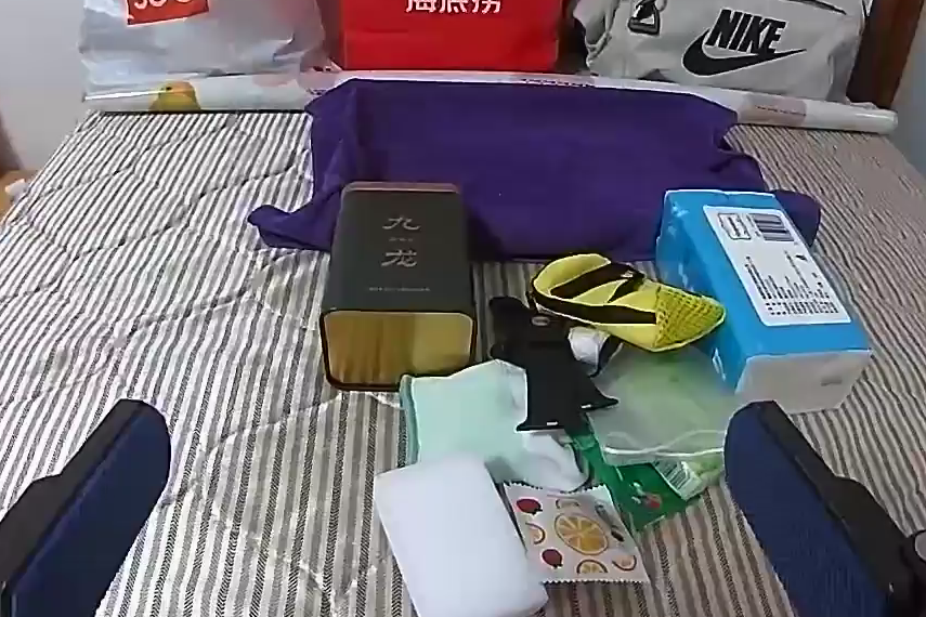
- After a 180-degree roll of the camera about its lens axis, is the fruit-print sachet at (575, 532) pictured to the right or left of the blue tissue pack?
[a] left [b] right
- b
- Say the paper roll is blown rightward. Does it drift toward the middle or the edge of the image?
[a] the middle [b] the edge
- b
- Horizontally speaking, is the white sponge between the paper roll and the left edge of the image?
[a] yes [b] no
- a
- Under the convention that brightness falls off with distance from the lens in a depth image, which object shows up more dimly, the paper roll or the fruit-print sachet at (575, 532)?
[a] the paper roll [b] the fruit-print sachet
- a
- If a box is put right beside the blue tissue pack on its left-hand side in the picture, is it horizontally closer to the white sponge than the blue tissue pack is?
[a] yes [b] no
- a
